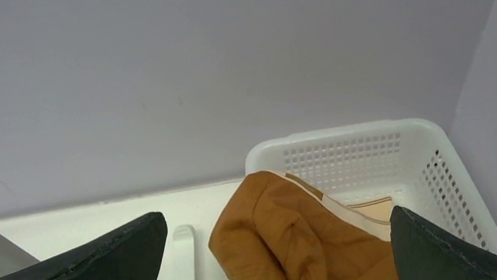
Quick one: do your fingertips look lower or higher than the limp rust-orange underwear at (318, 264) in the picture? In the picture, the fingertips appear higher than the limp rust-orange underwear at (318, 264).
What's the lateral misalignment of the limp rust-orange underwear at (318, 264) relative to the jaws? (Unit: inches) Just about 1.4 inches to the right.
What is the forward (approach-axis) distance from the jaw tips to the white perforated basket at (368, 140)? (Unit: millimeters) 291 millimeters along the approach axis.
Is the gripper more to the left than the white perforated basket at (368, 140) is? Yes.
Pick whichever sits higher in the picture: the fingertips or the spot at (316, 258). The fingertips are higher in the picture.
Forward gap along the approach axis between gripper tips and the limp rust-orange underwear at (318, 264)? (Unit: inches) That'd be 4.4 inches.
